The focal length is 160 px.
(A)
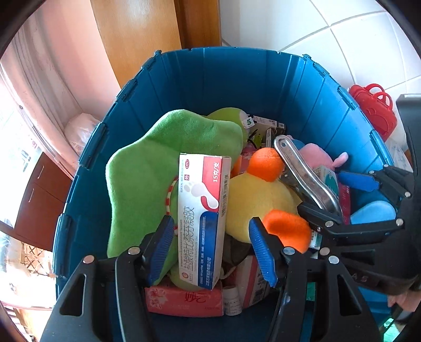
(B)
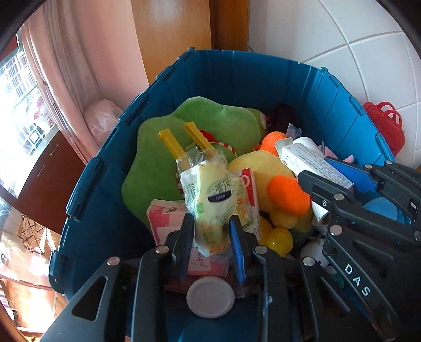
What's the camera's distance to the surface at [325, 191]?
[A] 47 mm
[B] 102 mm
B
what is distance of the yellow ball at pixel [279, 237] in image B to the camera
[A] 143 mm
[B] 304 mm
A
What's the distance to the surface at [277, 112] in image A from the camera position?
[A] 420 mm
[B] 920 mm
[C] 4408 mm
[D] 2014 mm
A
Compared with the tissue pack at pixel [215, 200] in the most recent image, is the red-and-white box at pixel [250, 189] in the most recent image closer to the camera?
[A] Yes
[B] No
B
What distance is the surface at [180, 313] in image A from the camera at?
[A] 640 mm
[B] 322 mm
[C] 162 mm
C
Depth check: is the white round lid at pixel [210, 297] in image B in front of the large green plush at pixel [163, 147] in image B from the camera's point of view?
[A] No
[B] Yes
B
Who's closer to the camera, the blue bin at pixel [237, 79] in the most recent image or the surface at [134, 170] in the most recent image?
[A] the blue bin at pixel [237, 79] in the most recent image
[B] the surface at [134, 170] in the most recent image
B
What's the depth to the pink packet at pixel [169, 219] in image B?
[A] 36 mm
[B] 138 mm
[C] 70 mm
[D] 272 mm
B
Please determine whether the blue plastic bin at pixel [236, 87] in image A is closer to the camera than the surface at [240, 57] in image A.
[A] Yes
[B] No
B
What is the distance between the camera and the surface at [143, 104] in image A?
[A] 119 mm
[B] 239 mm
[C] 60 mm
B
